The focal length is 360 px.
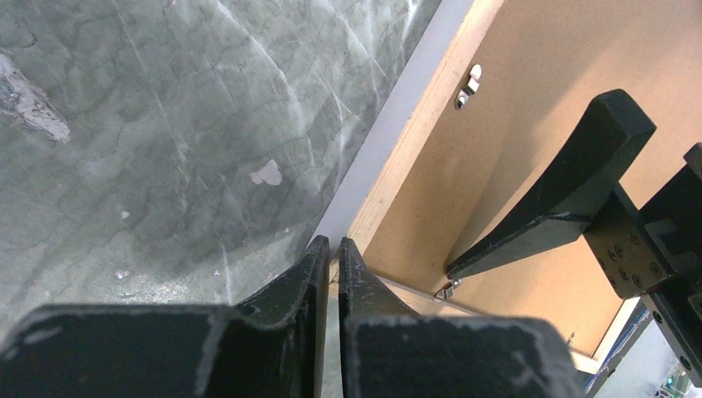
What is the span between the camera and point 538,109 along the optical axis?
0.677 ft

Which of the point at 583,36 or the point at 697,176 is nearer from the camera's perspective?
the point at 697,176

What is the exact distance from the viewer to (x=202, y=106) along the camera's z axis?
12.3 cm

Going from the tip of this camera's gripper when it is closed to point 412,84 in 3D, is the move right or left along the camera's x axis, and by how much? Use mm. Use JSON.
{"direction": "right", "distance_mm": 33}

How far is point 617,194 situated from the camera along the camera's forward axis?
0.514 feet

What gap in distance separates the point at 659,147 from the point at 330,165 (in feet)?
1.06

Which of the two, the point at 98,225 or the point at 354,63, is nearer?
the point at 98,225

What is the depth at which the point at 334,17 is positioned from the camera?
138 mm

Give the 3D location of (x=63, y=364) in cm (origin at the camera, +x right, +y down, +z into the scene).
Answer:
(-2.5, 1.4, 3.1)

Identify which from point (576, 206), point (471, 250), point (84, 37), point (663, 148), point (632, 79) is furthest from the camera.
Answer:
point (663, 148)

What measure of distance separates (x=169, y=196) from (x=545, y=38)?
0.658 feet

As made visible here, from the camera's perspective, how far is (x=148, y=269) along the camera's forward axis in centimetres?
13.1

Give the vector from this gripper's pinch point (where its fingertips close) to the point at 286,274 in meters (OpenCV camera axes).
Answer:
(-0.012, 0.003, -0.047)

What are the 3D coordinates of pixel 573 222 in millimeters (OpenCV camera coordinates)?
(107, 10, 169)

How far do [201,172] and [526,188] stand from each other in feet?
0.63

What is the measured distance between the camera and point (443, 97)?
0.15 meters

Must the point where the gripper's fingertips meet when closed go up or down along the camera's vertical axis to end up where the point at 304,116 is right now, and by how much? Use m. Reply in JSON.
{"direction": "up", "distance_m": 0.052}

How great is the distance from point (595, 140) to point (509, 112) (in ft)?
0.21

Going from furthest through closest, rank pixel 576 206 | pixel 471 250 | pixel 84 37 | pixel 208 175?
1. pixel 471 250
2. pixel 576 206
3. pixel 208 175
4. pixel 84 37

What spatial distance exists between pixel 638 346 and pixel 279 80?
0.69m

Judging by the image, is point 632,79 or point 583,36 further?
point 632,79

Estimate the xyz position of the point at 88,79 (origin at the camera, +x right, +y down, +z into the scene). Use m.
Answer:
(-0.077, -0.036, 0.104)

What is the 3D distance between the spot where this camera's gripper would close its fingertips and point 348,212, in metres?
0.01

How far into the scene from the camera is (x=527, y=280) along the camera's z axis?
27.0 cm

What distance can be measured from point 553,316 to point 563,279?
4.0cm

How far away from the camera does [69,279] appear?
0.387 feet

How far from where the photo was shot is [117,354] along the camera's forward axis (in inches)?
1.24
